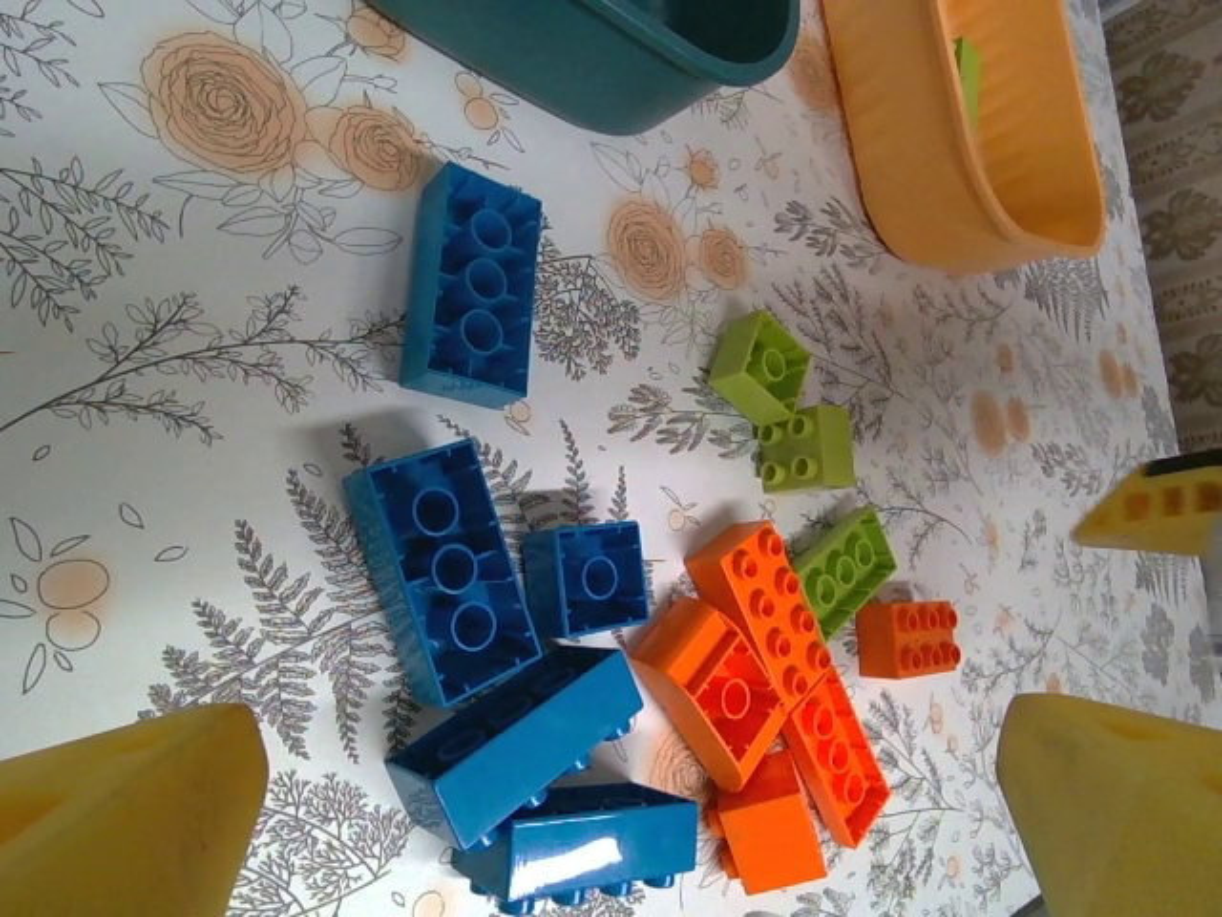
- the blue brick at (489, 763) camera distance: 18.3 centimetres
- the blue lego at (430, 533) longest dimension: 6.3 centimetres
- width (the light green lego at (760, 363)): 3.9 centimetres
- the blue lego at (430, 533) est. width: 3.5 centimetres
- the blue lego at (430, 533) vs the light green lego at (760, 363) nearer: the blue lego
